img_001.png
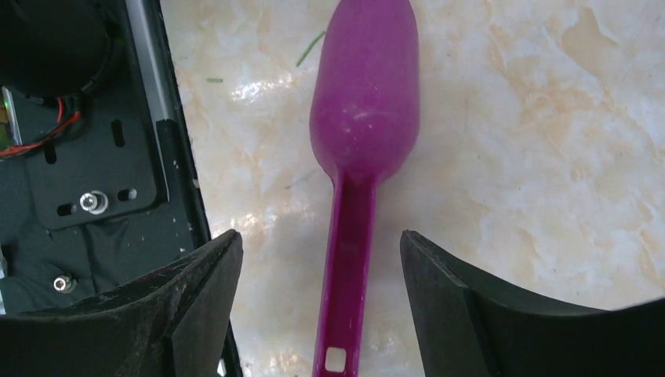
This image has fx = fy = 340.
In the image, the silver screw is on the left.
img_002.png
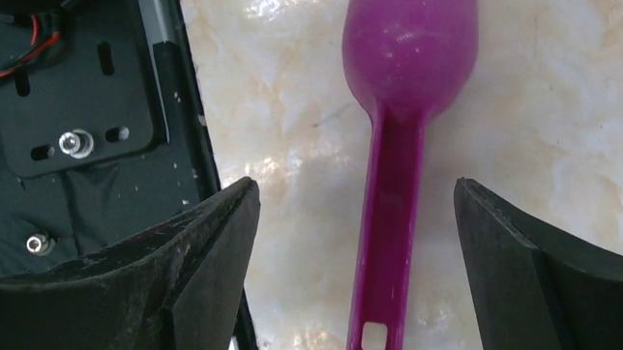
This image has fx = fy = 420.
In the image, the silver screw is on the left.
